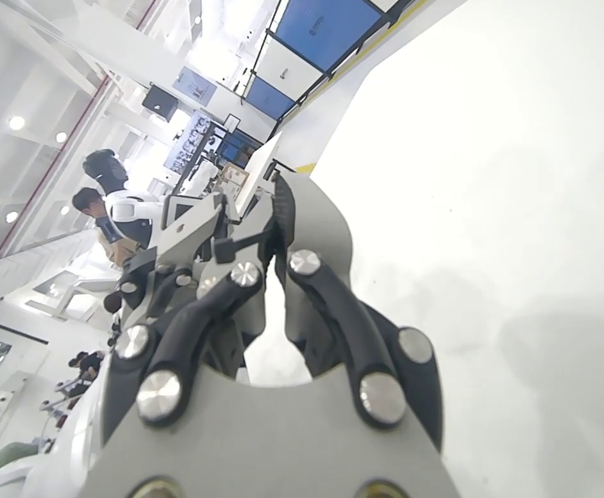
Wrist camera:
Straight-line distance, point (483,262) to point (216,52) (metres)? ~5.63 m
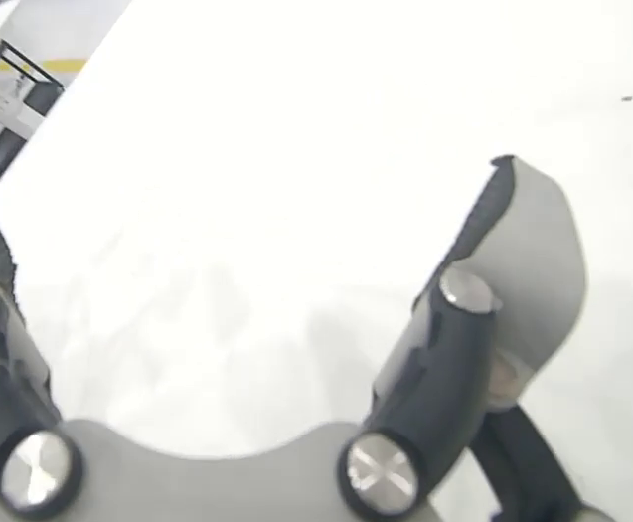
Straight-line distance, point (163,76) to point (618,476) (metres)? ~0.40 m
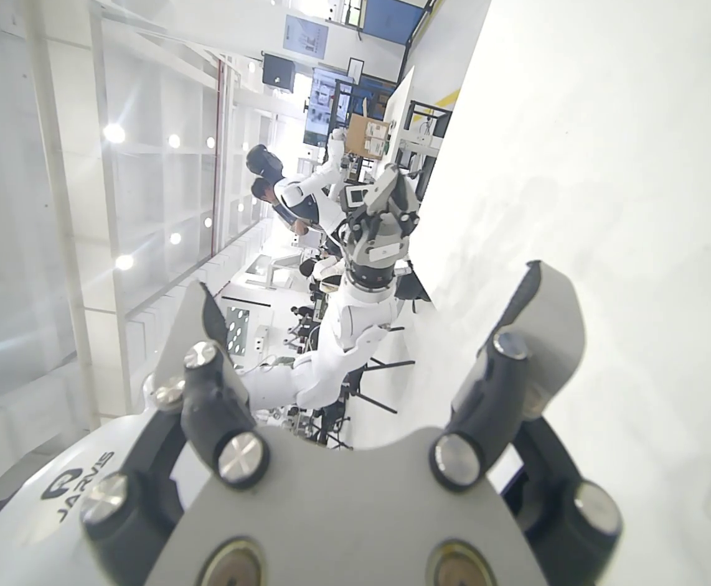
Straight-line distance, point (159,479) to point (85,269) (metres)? ~4.31 m
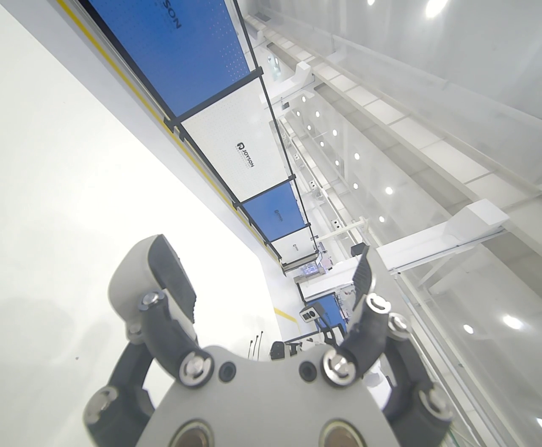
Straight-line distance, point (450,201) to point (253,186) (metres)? ~3.18 m
